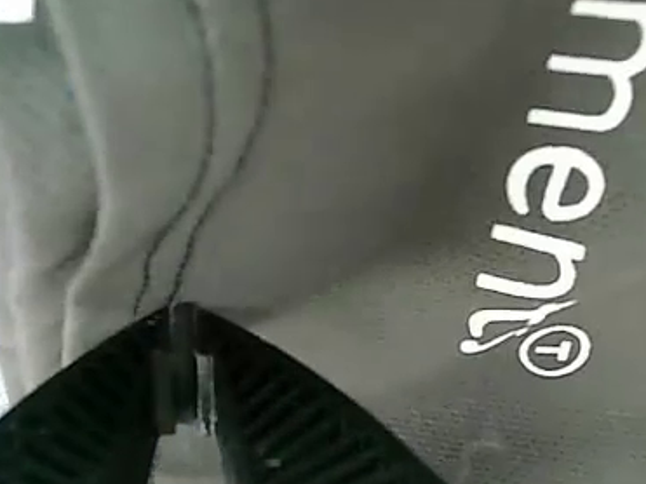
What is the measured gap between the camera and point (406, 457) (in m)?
0.096

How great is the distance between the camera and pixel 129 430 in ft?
0.330

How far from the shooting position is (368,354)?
0.143 meters

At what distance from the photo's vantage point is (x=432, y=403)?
0.150 m

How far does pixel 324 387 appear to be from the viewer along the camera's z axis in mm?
109

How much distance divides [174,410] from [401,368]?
0.045m

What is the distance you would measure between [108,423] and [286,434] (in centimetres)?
2.3

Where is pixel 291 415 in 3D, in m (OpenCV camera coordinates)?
(-0.004, 0.022, 0.103)

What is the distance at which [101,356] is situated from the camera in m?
0.113

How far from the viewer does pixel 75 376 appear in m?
0.108

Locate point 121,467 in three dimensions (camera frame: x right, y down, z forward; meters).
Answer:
(-0.025, 0.028, 0.096)

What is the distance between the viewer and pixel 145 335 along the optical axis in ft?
0.393

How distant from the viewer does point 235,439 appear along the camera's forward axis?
10.0cm

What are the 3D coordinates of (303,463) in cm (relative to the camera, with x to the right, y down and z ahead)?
(-0.2, 2.6, 9.5)
